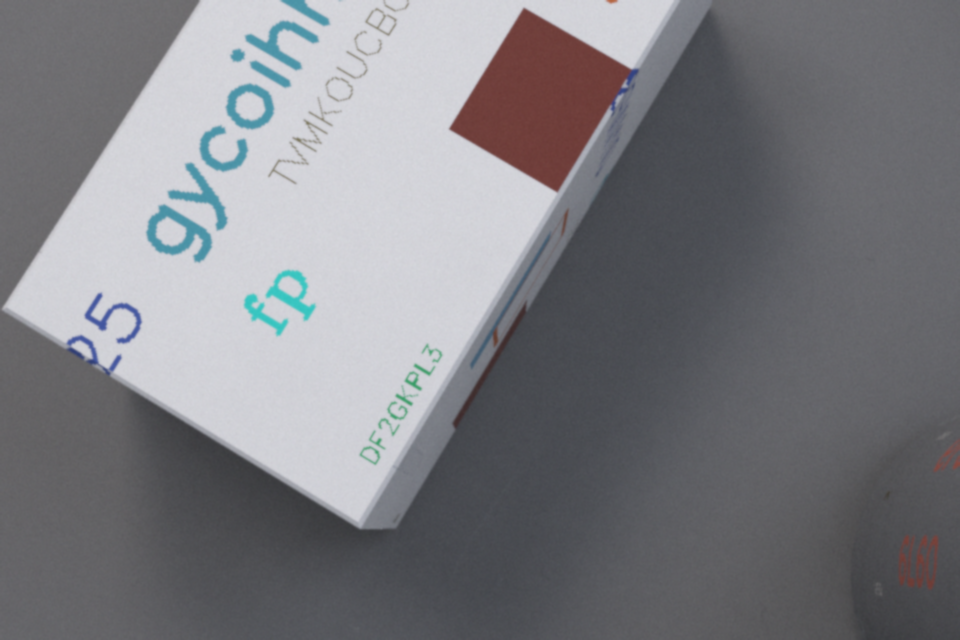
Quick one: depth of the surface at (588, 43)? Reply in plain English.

The camera is separated from the surface at (588, 43) by 258 mm.

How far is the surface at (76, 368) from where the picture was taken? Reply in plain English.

The estimated depth of the surface at (76, 368) from the camera is 334 mm.

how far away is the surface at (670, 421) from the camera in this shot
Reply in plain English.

From where the picture was taken, the surface at (670, 421) is about 331 mm away.

